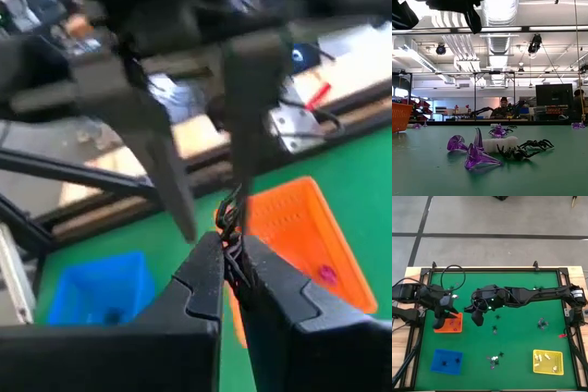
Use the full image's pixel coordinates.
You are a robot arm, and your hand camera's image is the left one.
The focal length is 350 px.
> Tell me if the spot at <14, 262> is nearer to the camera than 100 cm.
Yes
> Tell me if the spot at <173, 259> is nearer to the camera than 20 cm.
No
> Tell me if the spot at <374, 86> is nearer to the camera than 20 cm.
No
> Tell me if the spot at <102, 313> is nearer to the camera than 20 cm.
No
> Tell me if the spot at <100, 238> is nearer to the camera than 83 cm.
Yes
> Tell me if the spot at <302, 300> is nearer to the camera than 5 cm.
No
